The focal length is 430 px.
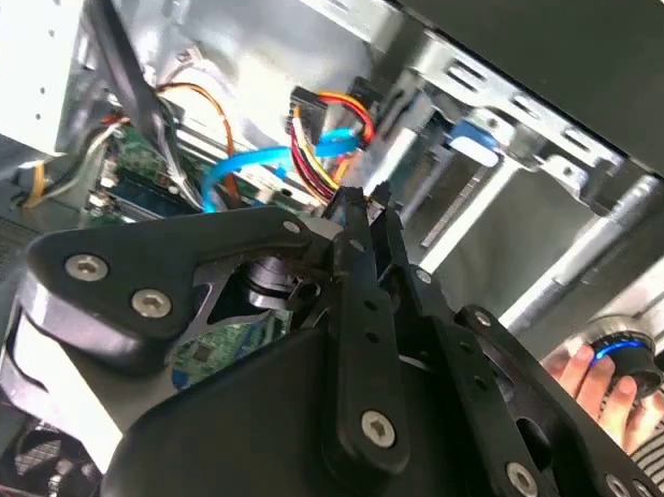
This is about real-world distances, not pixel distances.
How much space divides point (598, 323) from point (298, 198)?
31.1 cm

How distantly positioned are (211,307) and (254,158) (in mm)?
124

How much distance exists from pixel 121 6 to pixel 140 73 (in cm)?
7.2

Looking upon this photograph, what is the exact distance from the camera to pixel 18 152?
0.645 feet

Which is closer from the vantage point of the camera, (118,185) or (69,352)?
(69,352)

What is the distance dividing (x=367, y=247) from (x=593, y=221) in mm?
105

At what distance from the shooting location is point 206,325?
0.320 feet

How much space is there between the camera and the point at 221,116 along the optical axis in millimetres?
285

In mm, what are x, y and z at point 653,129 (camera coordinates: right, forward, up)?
(102, 133, 38)

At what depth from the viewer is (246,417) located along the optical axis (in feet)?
0.206

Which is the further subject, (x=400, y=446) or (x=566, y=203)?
(x=566, y=203)

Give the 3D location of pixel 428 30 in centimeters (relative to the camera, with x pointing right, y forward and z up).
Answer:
(2.8, 12.5, 6.5)

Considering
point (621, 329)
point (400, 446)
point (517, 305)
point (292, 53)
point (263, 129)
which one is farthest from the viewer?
point (621, 329)

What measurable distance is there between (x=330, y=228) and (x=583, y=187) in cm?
10.1

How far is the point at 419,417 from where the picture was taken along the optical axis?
0.255 ft

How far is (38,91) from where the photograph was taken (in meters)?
0.145

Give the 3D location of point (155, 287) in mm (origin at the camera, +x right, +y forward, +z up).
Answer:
(-30, 73, -7)

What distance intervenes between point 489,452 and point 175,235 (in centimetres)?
7.0

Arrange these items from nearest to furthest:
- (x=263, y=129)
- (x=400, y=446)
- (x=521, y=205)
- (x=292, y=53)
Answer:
(x=400, y=446), (x=521, y=205), (x=292, y=53), (x=263, y=129)

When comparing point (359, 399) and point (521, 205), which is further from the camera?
point (521, 205)

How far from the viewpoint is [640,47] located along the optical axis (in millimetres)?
121

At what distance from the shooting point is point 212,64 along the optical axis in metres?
0.288

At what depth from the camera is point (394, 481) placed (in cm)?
6.4
